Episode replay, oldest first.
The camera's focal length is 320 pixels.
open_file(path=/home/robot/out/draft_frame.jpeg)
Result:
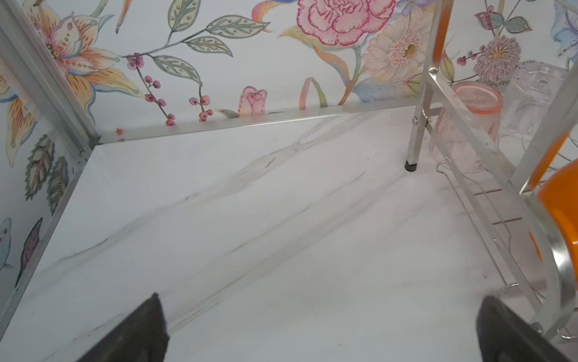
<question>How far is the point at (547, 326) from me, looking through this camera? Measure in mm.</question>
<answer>218</answer>
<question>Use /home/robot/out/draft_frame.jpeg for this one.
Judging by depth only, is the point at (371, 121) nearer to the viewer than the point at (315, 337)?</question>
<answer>Nope</answer>
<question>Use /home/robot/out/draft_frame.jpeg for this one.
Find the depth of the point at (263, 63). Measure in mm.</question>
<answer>504</answer>
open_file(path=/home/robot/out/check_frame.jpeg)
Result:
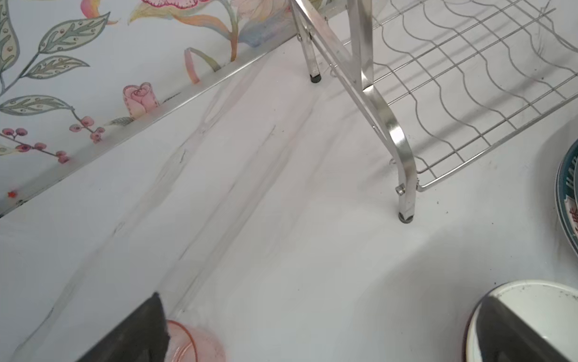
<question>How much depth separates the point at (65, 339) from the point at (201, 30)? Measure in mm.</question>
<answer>74</answer>
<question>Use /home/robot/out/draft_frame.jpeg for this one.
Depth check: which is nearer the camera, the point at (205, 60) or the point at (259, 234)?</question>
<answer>point at (259, 234)</answer>
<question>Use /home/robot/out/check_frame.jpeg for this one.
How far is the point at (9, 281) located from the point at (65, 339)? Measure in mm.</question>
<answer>121</answer>
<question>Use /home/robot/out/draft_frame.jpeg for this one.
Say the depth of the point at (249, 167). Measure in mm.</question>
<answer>468</answer>
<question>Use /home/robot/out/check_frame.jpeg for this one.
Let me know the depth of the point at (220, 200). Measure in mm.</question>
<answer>427</answer>
